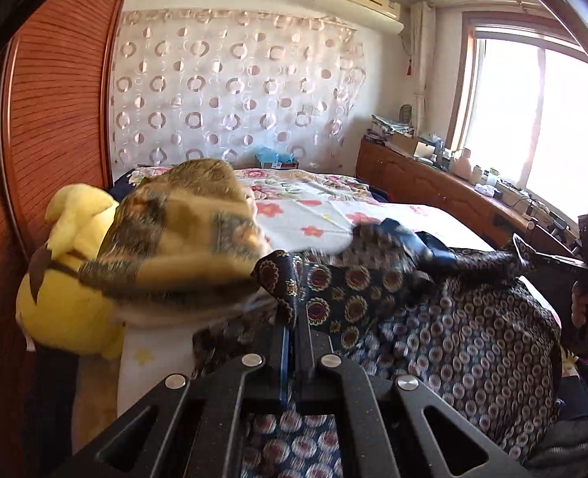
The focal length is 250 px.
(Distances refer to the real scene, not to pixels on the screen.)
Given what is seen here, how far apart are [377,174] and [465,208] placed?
943mm

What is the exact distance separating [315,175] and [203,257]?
1436 millimetres

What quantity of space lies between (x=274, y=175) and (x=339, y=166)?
43.15 inches

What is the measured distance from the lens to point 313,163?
2215 mm

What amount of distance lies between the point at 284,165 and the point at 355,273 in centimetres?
191.8

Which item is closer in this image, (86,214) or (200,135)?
(86,214)

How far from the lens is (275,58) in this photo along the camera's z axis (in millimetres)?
1627

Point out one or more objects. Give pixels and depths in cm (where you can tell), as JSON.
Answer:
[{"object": "brown blanket", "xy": [178, 239], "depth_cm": 22.6}, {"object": "yellow plush", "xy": [64, 303]}]

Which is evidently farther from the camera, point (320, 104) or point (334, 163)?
point (334, 163)

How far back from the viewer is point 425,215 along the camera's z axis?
517 mm

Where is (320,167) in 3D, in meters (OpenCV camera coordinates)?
(0.247, -0.673, 2.256)

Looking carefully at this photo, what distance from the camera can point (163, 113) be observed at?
1591mm

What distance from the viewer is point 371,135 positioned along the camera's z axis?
2.138m

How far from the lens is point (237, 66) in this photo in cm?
158.2

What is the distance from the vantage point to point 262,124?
1925mm

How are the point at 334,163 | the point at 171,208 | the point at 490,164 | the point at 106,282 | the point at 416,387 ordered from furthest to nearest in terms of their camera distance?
the point at 334,163 > the point at 490,164 > the point at 171,208 > the point at 106,282 > the point at 416,387

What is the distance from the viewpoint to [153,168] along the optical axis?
3.876 feet

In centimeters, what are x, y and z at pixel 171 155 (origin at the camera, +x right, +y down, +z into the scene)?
(-101.4, -70.6, 178.8)
